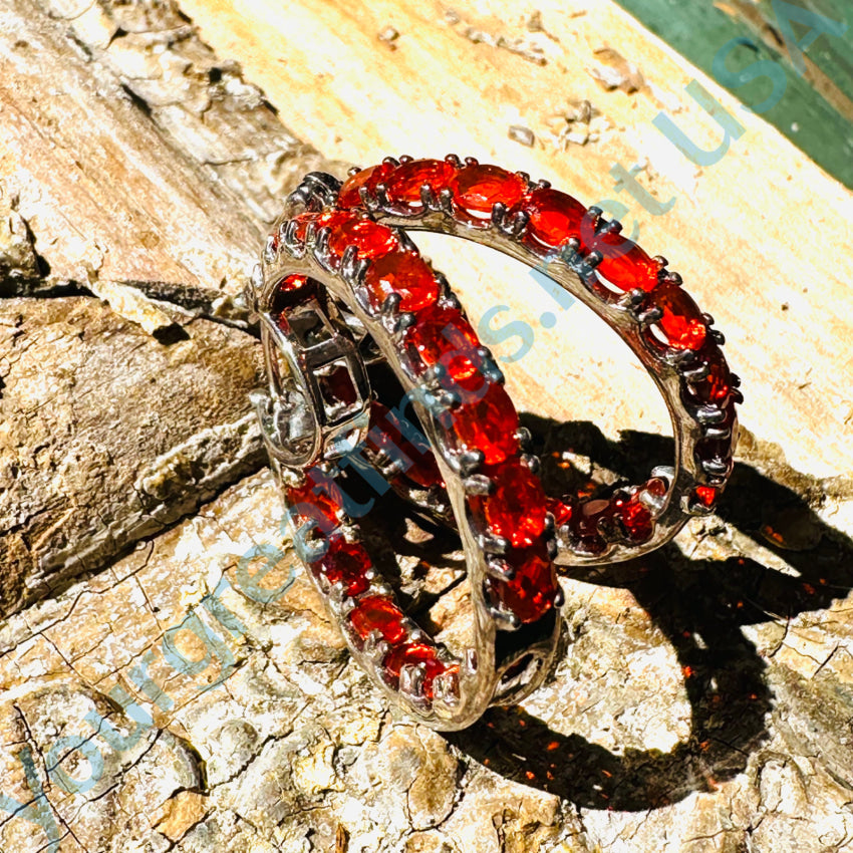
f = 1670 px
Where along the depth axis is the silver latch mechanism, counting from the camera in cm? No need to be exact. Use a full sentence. The z-distance from the camera to the silver latch mechanism is 10 centimetres.
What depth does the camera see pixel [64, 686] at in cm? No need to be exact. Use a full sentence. The distance between the lens and pixel [64, 686] is 10 centimetres.
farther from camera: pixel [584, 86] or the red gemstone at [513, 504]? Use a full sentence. Of pixel [584, 86] and the red gemstone at [513, 504], the one sitting further away is pixel [584, 86].
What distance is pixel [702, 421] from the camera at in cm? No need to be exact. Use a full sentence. Measured from the camera, pixel [702, 421] is 10 centimetres away.
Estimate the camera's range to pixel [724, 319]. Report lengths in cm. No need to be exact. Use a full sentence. Pixel [724, 319] appears at a camera distance of 12 centimetres.
